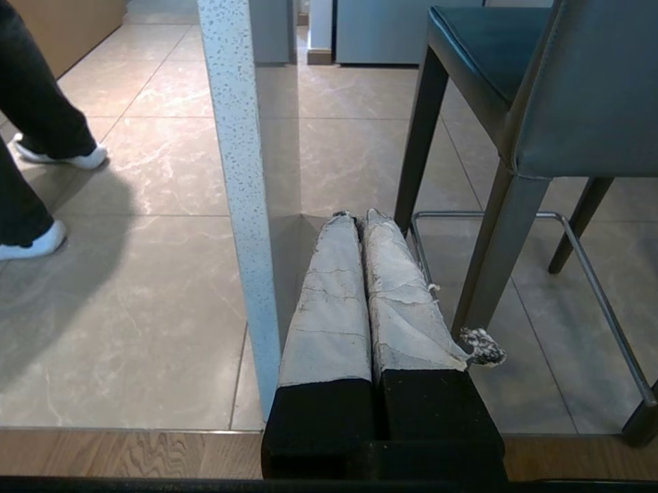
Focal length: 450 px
**Find the depth of pixel (160, 71). [metres]**
It's roughly 1.966 m from the lens.

**What's the distance to the end leg near (237, 172) from the camera position, in metres?**
The camera is 0.434 m from the end leg near (237, 172).

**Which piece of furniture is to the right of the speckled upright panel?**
A tall chair with a metal footrest is to the right of the speckled panel.

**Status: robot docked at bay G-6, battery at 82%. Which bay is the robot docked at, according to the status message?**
Bay G-6

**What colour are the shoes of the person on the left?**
White

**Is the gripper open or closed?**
The gripper is closed, with its two fingers side by side.

**Does the tiles near (6, 315) or pixel (166, 169) sit farther from the camera?**
Pixel (166, 169) is the farther one.

